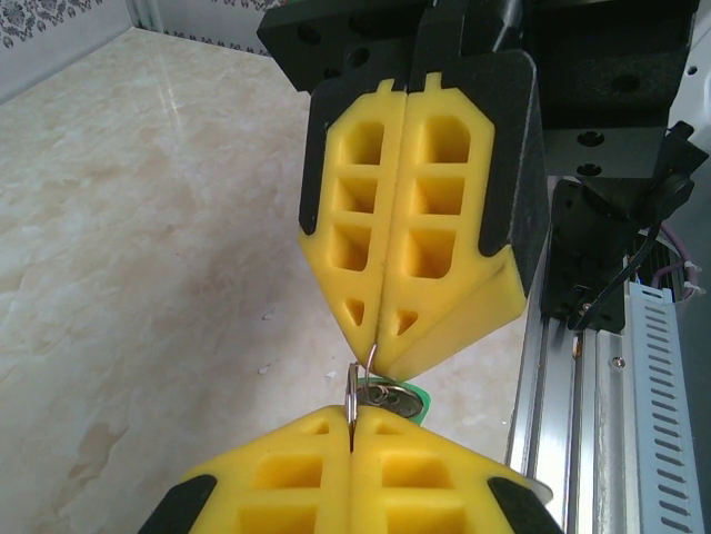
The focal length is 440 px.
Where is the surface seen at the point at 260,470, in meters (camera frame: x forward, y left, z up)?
(0.070, 0.014, -0.032)

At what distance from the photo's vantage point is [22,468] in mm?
298

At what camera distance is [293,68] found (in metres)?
0.128

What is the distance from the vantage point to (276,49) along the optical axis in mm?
124

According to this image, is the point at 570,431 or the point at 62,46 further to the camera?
the point at 62,46

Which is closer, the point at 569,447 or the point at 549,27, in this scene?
the point at 549,27

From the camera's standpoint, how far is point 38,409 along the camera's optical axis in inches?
12.76

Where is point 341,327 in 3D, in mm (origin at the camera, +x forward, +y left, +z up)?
(101, 1, -13)

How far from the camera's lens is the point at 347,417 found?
0.085 meters

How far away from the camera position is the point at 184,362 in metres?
0.354

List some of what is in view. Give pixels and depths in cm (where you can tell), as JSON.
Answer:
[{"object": "keyring", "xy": [352, 398]}, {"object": "green key", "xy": [413, 398], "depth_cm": 10.5}]

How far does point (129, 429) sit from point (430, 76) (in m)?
0.328

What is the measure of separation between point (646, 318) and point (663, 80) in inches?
14.51

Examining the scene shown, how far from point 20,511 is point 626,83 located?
1.272ft

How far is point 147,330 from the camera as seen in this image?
0.370 m

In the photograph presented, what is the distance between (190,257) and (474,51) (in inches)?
15.02

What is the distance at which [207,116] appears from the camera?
581 millimetres

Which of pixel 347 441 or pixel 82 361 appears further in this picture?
pixel 82 361
